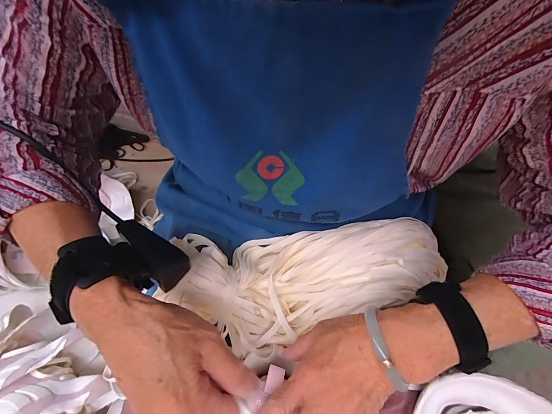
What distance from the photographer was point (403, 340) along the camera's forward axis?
0.224m

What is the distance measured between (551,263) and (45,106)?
0.403 meters

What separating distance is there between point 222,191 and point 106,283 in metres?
0.156

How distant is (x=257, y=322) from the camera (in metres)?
0.326

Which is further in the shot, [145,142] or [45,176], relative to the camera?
[145,142]

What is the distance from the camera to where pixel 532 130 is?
0.208m

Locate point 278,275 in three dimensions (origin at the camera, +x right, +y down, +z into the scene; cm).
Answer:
(0.2, 7.9, 33.4)

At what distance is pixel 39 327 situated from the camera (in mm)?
592

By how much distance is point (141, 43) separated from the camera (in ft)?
0.675

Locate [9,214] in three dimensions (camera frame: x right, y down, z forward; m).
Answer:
(-0.192, 0.006, 0.208)

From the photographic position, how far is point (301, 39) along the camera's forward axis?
176 mm

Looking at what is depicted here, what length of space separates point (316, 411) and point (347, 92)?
248mm

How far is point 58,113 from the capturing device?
0.789 feet

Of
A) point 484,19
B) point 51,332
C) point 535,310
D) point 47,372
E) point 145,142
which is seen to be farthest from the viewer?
point 145,142

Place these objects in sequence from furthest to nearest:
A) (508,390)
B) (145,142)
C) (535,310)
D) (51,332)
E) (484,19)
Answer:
(145,142) > (51,332) > (508,390) > (535,310) > (484,19)

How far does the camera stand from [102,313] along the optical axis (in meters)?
0.182

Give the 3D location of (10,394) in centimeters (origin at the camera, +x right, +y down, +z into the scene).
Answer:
(-43.1, 30.4, 46.9)

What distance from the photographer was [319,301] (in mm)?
332

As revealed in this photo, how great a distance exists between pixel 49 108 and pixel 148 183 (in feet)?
2.303

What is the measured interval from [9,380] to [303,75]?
2.158 ft

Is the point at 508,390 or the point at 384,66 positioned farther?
the point at 508,390

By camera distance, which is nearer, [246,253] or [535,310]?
[535,310]

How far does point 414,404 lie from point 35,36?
442 millimetres
